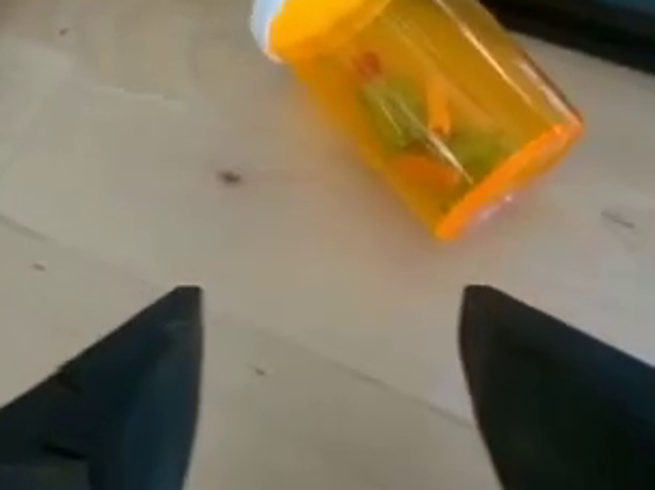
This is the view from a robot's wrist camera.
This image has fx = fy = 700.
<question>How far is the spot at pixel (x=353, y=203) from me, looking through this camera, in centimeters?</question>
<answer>17.7 cm</answer>
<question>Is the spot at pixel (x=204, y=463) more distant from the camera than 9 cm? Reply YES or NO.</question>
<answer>YES</answer>
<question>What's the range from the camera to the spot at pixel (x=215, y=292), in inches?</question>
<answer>6.6 in</answer>
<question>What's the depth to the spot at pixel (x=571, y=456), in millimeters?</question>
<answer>73 mm</answer>
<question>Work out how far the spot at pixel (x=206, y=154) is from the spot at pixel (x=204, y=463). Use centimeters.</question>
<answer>7.5 cm</answer>
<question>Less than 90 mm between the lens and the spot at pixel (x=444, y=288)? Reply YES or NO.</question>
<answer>NO</answer>
